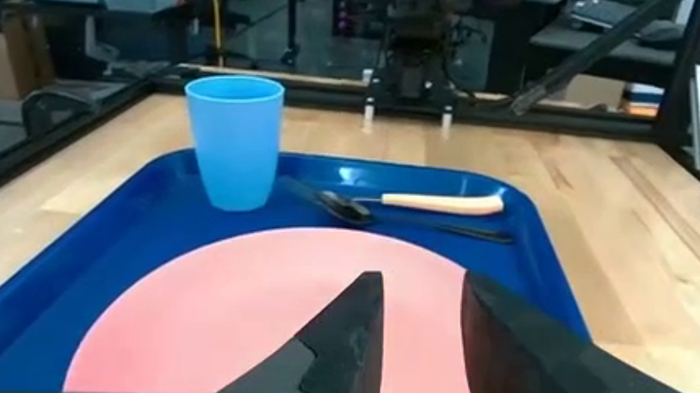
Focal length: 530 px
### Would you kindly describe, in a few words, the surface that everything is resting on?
A light wooden tabletop

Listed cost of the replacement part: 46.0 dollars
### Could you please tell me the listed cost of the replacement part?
The replacement part is listed at 46.0 dollars.

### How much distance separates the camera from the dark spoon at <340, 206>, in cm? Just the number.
47.0

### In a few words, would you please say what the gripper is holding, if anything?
Nothing visible between its fingers

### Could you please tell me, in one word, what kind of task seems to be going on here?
Tableware

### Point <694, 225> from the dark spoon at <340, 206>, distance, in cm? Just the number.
35.5

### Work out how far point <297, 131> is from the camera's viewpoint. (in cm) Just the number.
66.6

